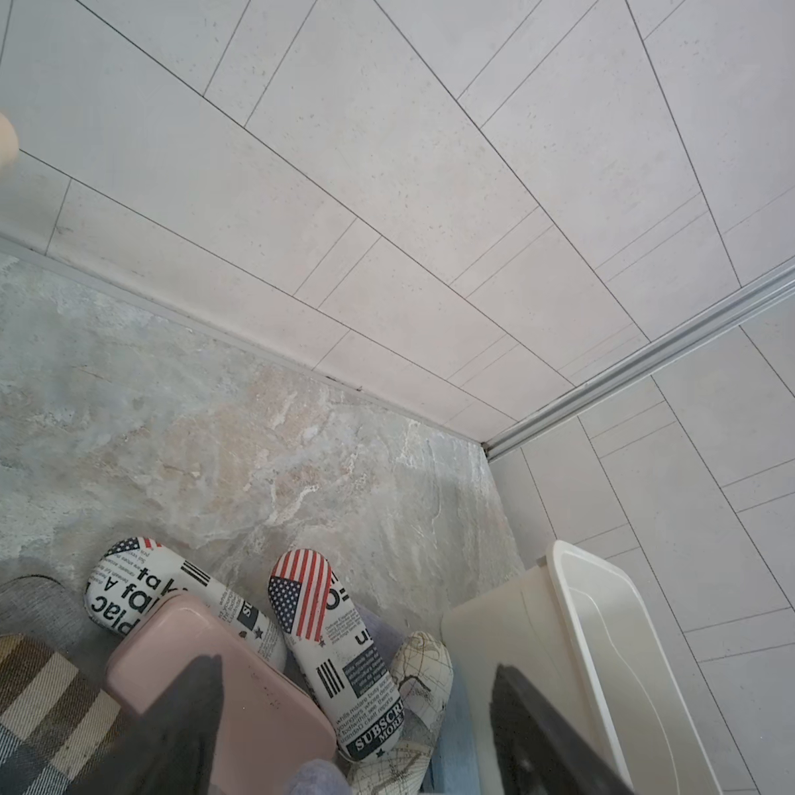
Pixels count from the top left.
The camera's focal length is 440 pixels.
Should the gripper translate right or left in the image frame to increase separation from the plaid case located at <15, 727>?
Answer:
Right.
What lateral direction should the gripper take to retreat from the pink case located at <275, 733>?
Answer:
Right.
